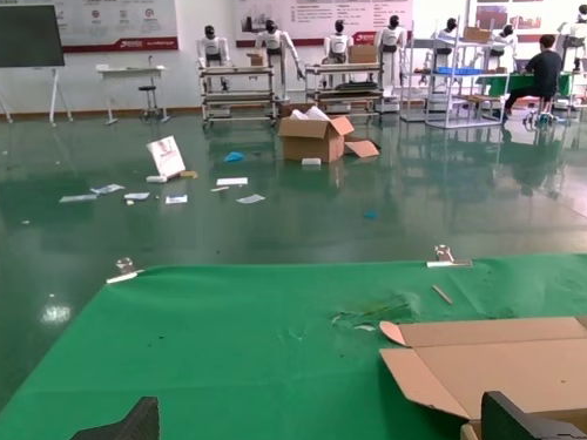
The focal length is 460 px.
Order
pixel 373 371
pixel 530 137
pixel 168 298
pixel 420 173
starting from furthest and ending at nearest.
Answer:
pixel 530 137 > pixel 420 173 > pixel 168 298 > pixel 373 371

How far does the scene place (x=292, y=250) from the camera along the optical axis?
257.0 cm

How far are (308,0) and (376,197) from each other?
11.337 feet

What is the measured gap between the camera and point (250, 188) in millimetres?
3571

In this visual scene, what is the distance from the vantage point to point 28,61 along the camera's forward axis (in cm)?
553.9

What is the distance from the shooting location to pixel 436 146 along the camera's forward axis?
4667 mm

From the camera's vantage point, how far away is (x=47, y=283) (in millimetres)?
2227

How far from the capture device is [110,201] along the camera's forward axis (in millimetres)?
3330

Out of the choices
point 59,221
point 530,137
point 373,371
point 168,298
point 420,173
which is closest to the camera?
point 373,371

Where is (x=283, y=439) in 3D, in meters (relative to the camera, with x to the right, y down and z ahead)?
(-0.010, 0.221, 0.464)

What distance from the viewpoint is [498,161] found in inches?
163.71

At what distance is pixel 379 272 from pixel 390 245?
1846mm

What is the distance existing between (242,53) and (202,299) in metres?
5.42

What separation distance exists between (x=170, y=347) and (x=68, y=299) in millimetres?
1689

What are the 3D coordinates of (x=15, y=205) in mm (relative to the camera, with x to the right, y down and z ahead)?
(-1936, -98, 3232)

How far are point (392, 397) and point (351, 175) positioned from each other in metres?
3.38

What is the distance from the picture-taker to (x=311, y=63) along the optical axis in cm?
558.9

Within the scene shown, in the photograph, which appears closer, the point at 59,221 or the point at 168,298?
the point at 168,298

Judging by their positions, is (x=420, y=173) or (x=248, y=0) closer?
(x=420, y=173)

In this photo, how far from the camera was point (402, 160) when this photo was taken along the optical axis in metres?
4.19

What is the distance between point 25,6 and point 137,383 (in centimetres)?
632.5

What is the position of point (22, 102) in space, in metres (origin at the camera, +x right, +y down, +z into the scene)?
(-3.484, -1.512, 5.946)

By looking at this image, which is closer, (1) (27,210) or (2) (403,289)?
(2) (403,289)
